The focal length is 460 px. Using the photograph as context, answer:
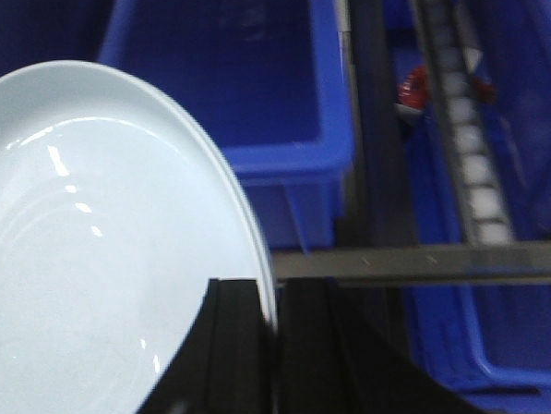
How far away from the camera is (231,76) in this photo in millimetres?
544

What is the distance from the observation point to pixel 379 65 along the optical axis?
0.527m

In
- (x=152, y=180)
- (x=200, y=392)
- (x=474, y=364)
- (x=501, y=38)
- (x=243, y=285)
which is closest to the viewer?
(x=200, y=392)

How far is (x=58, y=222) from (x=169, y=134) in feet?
0.171

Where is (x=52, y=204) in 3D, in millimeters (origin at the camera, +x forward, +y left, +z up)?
(163, 79, 1)

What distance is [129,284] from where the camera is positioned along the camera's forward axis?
0.148 metres

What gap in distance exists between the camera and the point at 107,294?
5.95 inches

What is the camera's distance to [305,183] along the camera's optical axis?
0.920ft

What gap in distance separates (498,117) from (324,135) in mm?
289

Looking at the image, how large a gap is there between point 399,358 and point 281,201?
0.228m

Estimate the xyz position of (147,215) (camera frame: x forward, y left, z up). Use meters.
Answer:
(0.148, 0.041, -0.003)

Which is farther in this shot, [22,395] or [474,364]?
[474,364]

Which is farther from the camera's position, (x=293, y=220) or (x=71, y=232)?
(x=293, y=220)

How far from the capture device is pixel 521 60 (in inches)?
15.61

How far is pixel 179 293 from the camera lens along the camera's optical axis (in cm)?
14.1

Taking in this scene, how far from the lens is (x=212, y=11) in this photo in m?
0.618

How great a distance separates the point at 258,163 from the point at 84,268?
135 mm

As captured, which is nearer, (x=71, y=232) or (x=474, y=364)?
(x=71, y=232)

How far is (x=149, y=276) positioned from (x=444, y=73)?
1.558ft

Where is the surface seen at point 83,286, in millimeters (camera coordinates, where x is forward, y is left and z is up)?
(155, 64, -26)

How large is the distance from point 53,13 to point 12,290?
0.478m

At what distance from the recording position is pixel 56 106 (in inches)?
6.44

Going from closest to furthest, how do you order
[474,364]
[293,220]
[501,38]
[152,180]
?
[152,180]
[293,220]
[501,38]
[474,364]
